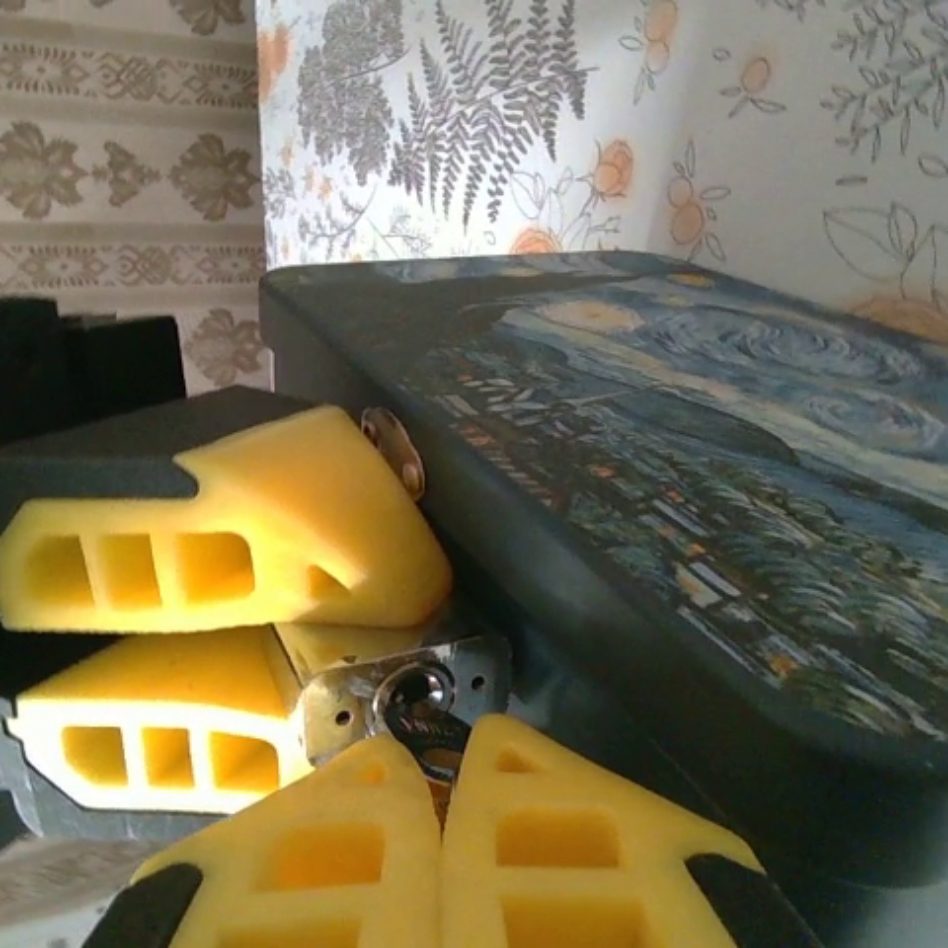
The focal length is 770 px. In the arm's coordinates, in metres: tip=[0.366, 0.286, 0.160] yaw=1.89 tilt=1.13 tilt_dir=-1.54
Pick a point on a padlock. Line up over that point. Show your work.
Padlock: at (390, 700)
Where the gripper would land: (550, 734)
Error right in the image ≈ -0.011 m
Error up in the image ≈ 0.004 m
Image right, in the arm's axes = (cos(yaw), sin(yaw)) = (cos(1.89), sin(1.89)) = (-0.314, 0.949)
Image up, in the arm's axes = (-sin(yaw), cos(yaw)) = (-0.949, -0.314)
Move = error right · image right + error up · image up = -0.011 · (-0.314, 0.949) + 0.004 · (-0.949, -0.314) = (0.000, -0.012) m
New position = tip + move = (0.366, 0.286) + (0.000, -0.012) = (0.366, 0.274) m
Distance to move = √(0.000² + (-0.012)²) = 0.012 m
Lined up already (within 0.02 m)? 0.012 < 0.02, so yes
